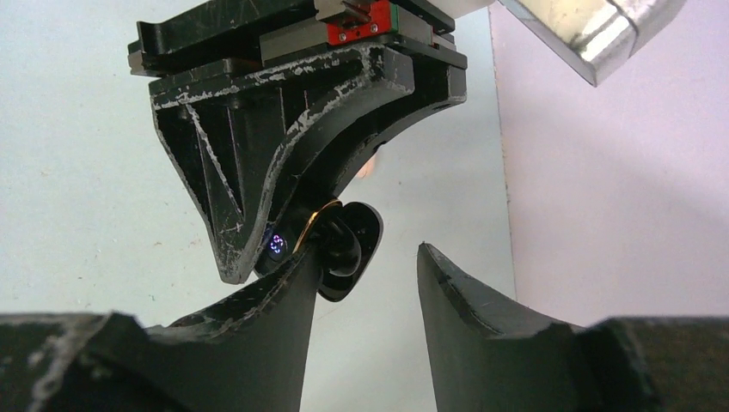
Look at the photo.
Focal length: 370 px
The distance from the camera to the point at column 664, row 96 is 47.9 centimeters.
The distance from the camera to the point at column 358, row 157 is 15.6 centimeters.
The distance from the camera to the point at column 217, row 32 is 11.0 centimeters.
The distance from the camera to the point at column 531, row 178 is 63.5 centimeters.
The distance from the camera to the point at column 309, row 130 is 10.8 centimeters.
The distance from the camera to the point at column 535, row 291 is 66.4 centimeters.
